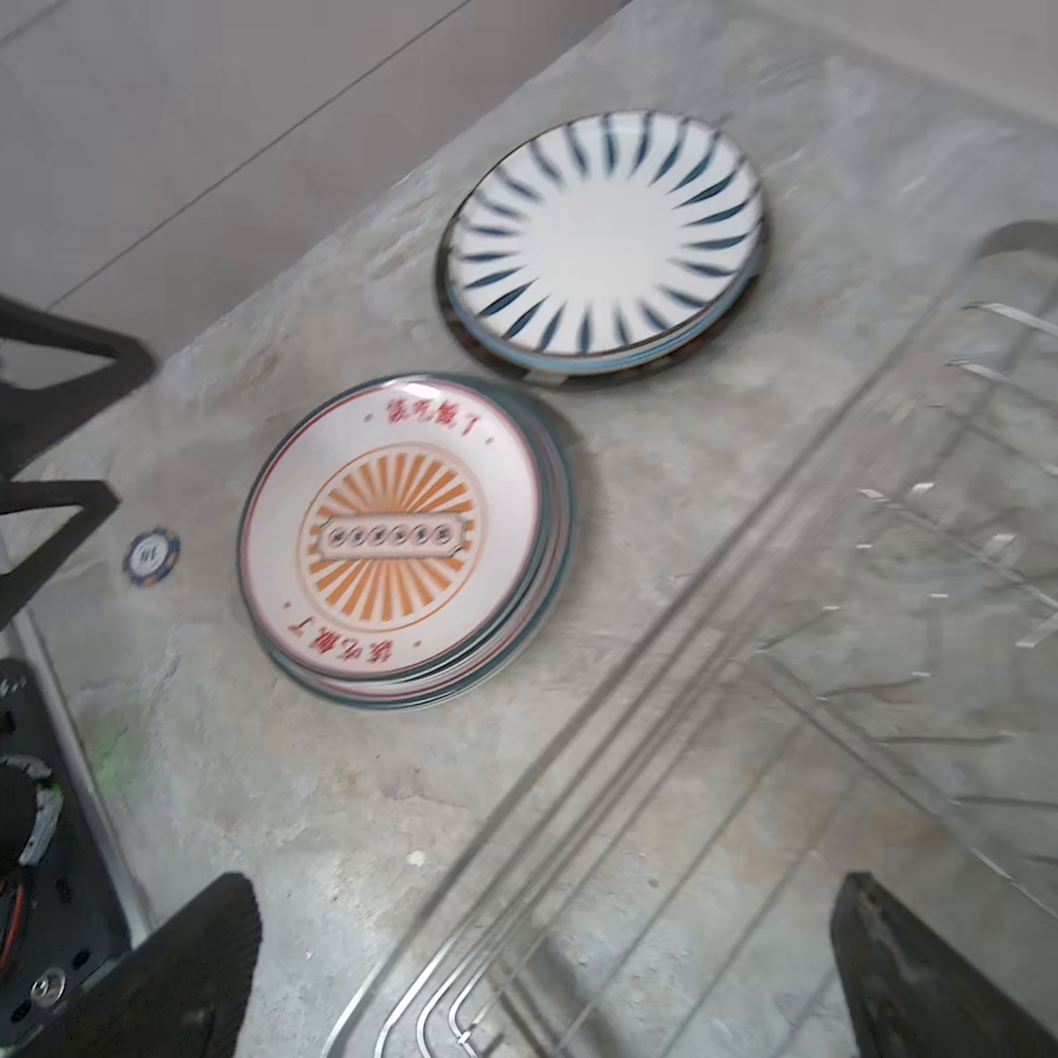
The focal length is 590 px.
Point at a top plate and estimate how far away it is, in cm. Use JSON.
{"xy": [603, 236], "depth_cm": 40.3}
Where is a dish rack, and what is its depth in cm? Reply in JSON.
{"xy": [1021, 674], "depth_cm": 28.1}
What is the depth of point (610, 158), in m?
0.42
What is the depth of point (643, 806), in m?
0.29
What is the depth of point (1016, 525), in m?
0.31
